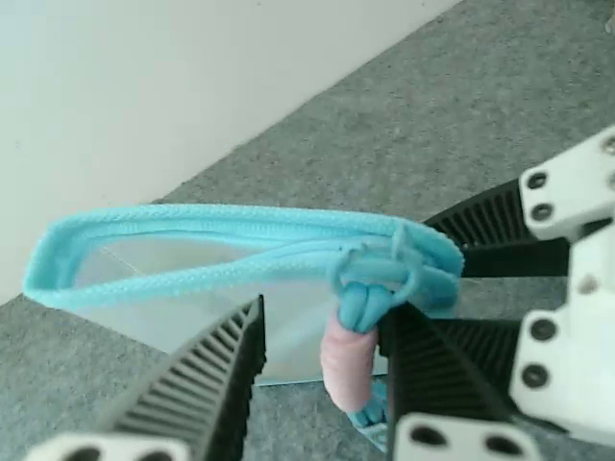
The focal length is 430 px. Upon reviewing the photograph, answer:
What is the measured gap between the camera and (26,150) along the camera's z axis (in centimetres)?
39.1

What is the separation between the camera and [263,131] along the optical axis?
518 millimetres

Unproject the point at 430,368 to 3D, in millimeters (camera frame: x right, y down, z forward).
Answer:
(27, 29, 94)

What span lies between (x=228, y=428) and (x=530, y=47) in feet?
1.68

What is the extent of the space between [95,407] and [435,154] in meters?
0.36

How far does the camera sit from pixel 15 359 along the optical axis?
396 millimetres

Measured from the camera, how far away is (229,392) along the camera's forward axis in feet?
0.30

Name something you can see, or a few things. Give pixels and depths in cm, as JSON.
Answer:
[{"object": "pale wall", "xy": [144, 86], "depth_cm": 41.9}]

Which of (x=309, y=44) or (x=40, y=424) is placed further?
(x=309, y=44)

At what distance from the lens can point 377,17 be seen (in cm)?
53.0

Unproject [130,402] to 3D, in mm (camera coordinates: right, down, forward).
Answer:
(-34, 33, 84)

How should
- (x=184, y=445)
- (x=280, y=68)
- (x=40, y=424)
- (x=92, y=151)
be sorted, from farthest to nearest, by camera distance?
1. (x=280, y=68)
2. (x=92, y=151)
3. (x=40, y=424)
4. (x=184, y=445)

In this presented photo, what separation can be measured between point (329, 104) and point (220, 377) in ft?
1.49

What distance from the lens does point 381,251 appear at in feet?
0.36

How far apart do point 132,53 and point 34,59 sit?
7.9 cm

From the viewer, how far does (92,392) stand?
13.73 inches

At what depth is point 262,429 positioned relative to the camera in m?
0.29

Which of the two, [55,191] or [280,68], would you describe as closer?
[55,191]
